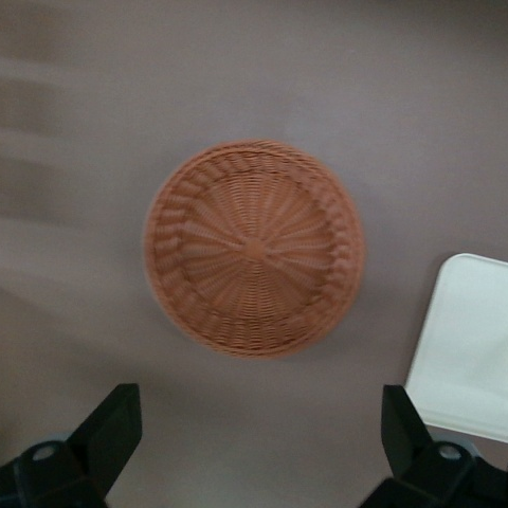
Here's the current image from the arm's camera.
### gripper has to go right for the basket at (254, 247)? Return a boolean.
false

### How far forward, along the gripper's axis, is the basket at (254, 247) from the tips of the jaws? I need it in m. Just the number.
0.427

